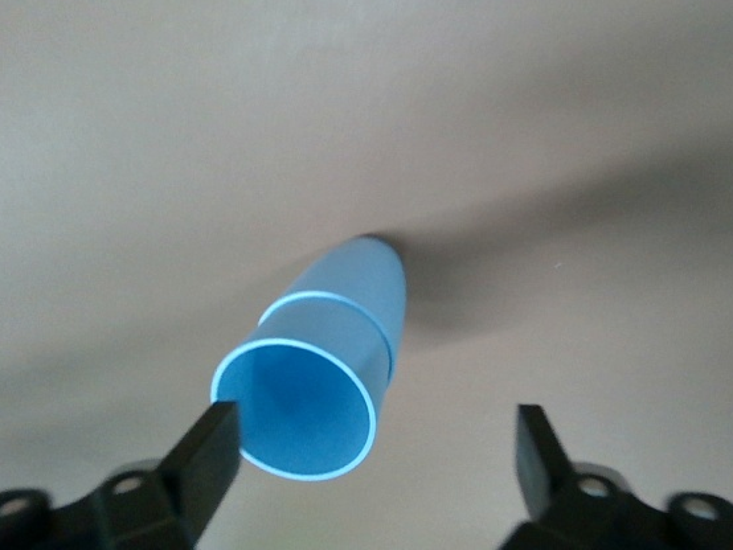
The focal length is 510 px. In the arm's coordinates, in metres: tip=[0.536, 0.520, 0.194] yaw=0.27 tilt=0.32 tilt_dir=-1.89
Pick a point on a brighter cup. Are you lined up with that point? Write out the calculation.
Brighter cup: pixel (343, 361)
Going straight down, the gripper lands at: (450, 215)
Error right in the picture ≈ -0.028 m
Error up in the picture ≈ -0.010 m
Picture right, in the arm's axes = (cos(yaw), sin(yaw)) = (cos(0.27), sin(0.27)) = (0.964, 0.267)
Picture up, in the arm's axes = (-sin(yaw), cos(yaw)) = (-0.267, 0.964)
Move = error right × picture right + error up × picture up = -0.028 × (0.964, 0.267) + (-0.010) × (-0.267, 0.964) = (-0.024, -0.017) m
New position = tip + move = (0.536, 0.520) + (-0.024, -0.017) = (0.512, 0.503) m
Distance to move = √((-0.024)² + (-0.017)²) = 0.029 m
Lined up (within 0.02 m)? 0.029 ≥ 0.02, so no
